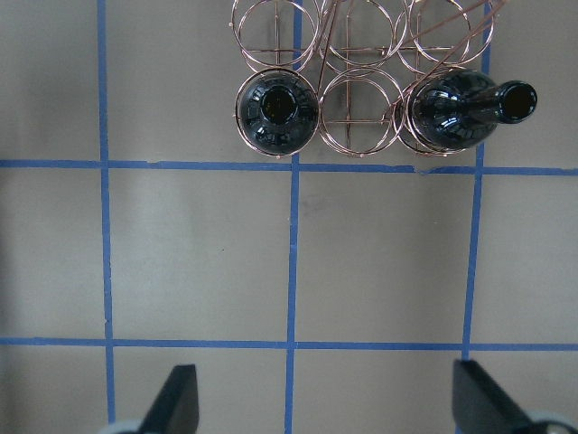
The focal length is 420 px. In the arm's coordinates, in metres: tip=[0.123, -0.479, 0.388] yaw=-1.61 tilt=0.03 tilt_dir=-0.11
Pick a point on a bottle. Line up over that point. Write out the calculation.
Bottle: at (461, 106)
Where the gripper would land: (300, 242)
Gap right in the image ≈ 0.131 m
Gap up in the image ≈ 0.135 m
Image right, in the arm's axes = (cos(yaw), sin(yaw)) = (cos(-1.61), sin(-1.61)) = (-0.039, -0.999)
Image up, in the arm's axes = (-sin(yaw), cos(yaw)) = (0.999, -0.039)
Move = gap right × image right + gap up × image up = 0.131 × (-0.039, -0.999) + 0.135 × (0.999, -0.039) = (0.130, -0.136) m
Goal = tip + move = (0.123, -0.479) + (0.130, -0.136) = (0.253, -0.615) m
Distance to move = √(0.130² + (-0.136)²) = 0.188 m
Lined up before moving (within 0.02 m)? 0.188 ≥ 0.02, so no
